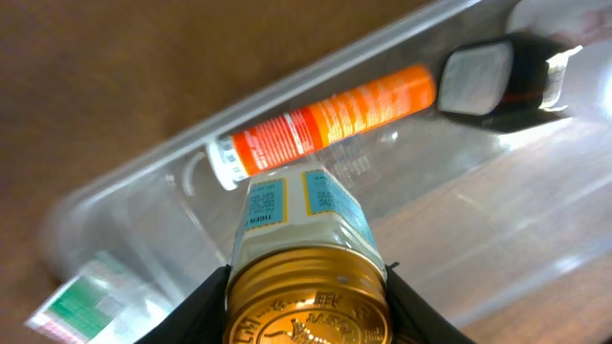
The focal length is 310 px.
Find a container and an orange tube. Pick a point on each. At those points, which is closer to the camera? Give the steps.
Container: at (483, 201), depth ≈ 24.5 cm
Orange tube: at (300, 132), depth ≈ 17.9 cm
Compare the depths: 17.9 < 24.5
Closer to the camera: orange tube
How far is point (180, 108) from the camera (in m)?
0.20
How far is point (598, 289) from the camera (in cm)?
28.5
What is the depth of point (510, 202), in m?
0.25
